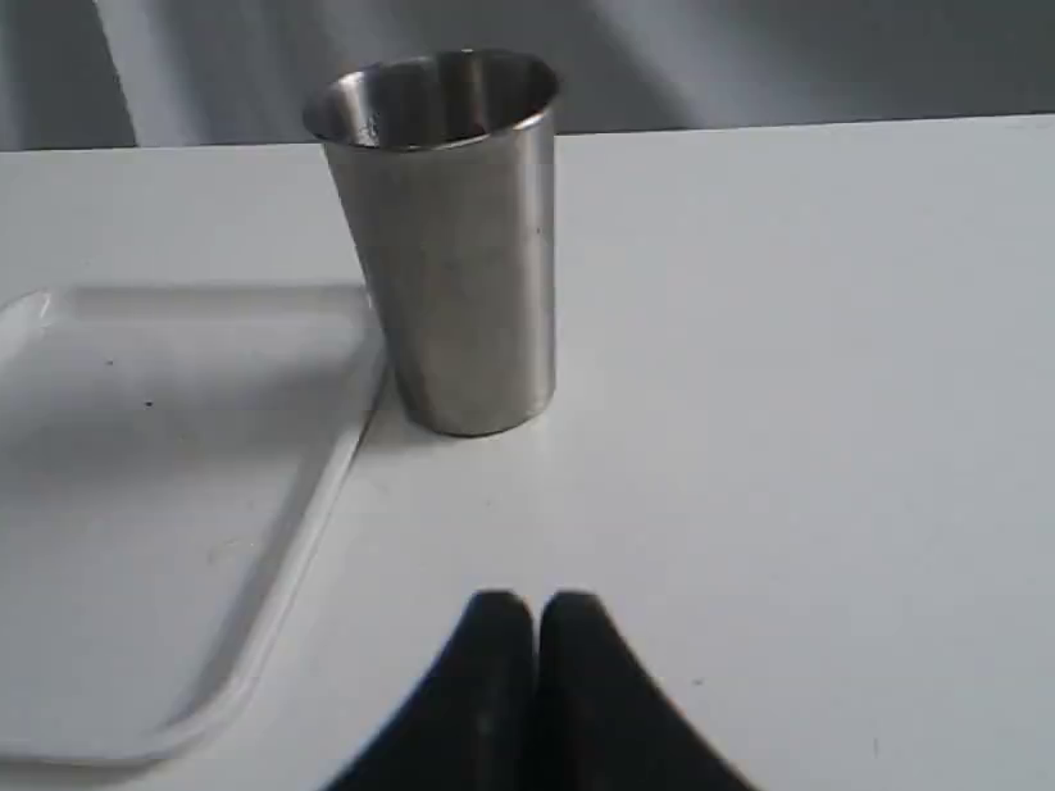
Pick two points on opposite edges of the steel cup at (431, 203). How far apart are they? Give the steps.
Physical size ~ 14.1 cm
Edge pixels: (431, 54), (431, 430)
Apparent size = 430 - 54 = 376 px
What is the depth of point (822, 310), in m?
0.49
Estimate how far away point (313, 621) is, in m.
0.36
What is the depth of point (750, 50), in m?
0.95
